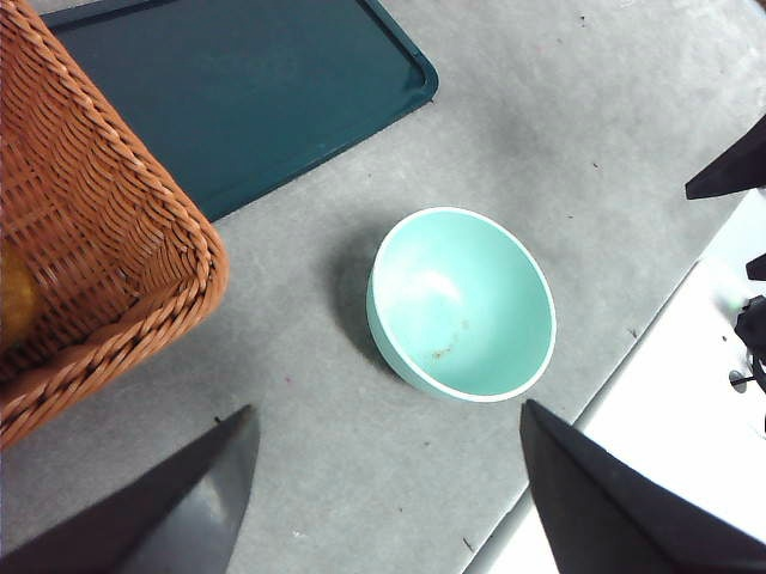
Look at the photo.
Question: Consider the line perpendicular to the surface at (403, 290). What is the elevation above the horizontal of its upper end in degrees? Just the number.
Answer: 87

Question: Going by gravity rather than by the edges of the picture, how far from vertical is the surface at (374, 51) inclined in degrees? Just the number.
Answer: 89

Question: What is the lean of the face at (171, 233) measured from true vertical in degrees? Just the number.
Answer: 25

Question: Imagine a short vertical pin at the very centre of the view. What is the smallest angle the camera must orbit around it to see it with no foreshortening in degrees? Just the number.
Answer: 58

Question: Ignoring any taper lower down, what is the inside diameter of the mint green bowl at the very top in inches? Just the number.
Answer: 4.4

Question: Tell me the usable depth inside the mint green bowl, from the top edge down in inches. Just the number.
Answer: 2.1

